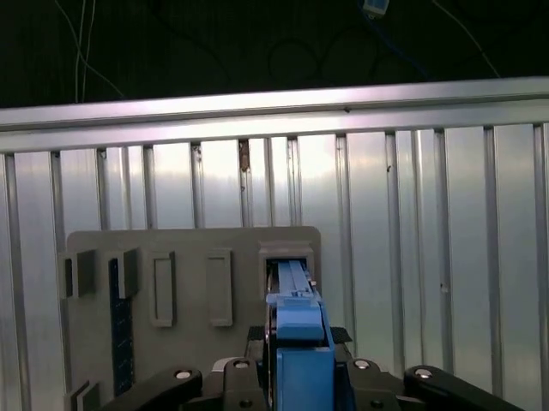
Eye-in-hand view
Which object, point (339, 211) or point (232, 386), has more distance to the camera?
Point (339, 211).

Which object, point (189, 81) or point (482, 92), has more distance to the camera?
Point (189, 81).

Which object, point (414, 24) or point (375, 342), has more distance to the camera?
Point (414, 24).

